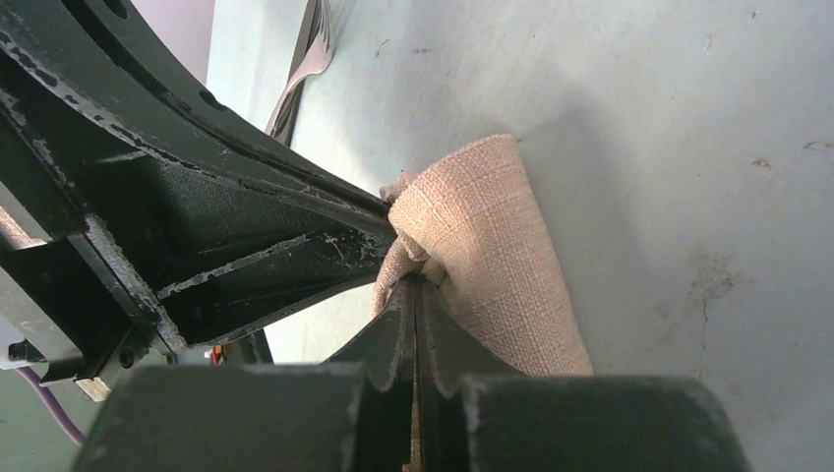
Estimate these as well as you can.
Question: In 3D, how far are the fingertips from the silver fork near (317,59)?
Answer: Approximately 0.149 meters

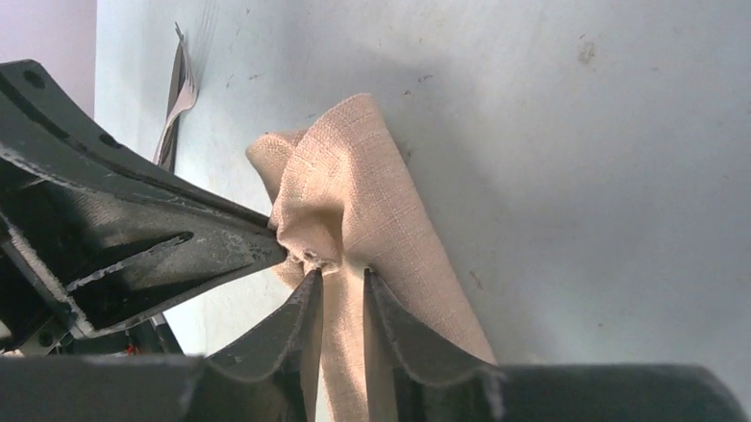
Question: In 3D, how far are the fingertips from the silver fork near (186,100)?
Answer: Approximately 0.230 meters

